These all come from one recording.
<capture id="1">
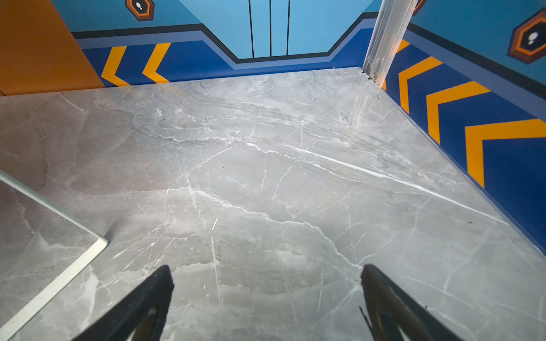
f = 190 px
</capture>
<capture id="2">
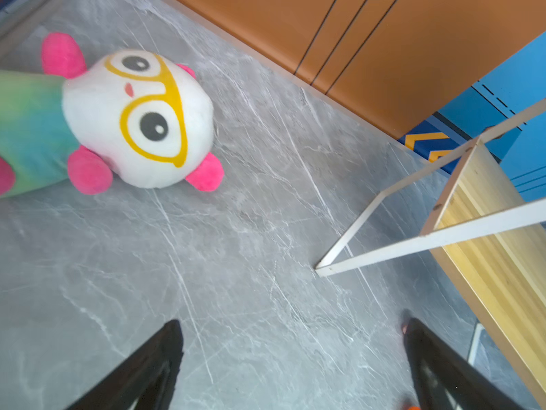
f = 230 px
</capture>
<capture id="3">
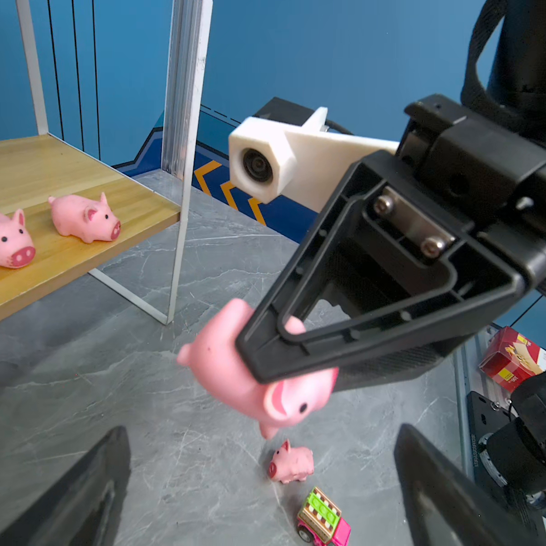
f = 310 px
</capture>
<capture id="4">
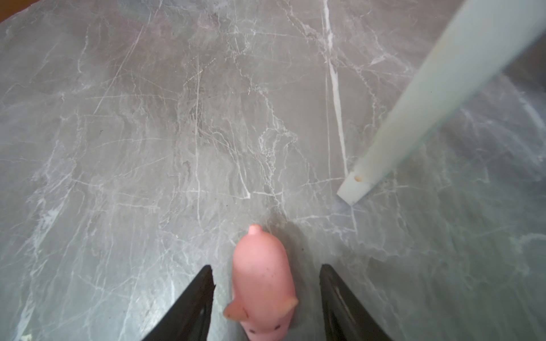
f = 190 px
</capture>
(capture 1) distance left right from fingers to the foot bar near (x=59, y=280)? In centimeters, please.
17.4 centimeters left

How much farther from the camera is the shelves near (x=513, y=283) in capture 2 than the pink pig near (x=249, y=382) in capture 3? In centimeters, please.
11.4 centimeters

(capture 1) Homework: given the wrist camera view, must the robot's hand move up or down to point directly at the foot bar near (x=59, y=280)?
down

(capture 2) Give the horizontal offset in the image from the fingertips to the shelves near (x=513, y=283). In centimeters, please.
19.4 centimeters right

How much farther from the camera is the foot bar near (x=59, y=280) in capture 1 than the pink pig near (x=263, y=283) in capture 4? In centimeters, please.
7.2 centimeters

